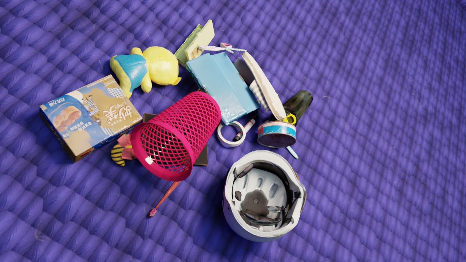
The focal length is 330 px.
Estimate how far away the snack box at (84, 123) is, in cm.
89.4
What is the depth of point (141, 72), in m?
0.971
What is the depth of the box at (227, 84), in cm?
105.5
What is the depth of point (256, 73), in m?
1.182
